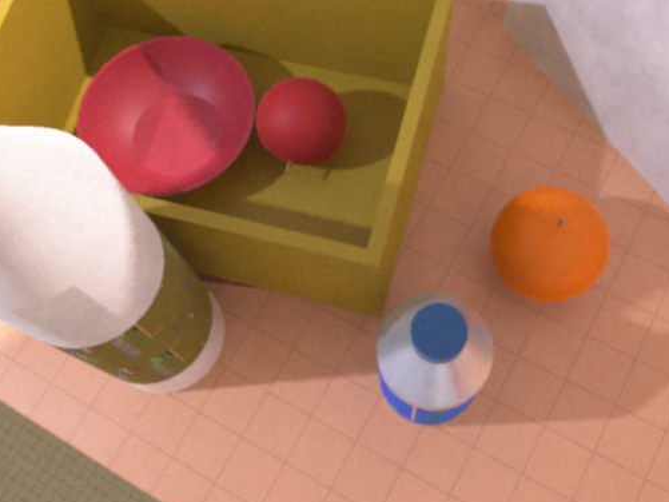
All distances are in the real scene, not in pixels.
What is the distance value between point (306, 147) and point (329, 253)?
0.126 meters

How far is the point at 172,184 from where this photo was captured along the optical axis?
576mm

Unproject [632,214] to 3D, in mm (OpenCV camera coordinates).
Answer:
(221, -27, 558)

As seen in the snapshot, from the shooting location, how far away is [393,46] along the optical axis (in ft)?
1.831

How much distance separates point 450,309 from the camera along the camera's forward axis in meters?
0.394

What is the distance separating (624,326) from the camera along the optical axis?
531mm

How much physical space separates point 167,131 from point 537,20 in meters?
0.299

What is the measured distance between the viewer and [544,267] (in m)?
0.484

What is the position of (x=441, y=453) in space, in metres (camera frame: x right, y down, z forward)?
(0.073, 0.138, 0.512)

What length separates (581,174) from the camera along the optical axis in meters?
0.572

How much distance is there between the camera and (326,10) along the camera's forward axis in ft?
1.769

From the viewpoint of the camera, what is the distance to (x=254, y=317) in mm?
554

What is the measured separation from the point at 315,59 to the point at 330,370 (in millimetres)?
249

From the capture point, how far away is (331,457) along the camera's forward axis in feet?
1.695

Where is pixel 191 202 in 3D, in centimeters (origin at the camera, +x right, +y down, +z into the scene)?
(-11.1, -3.8, 58.4)
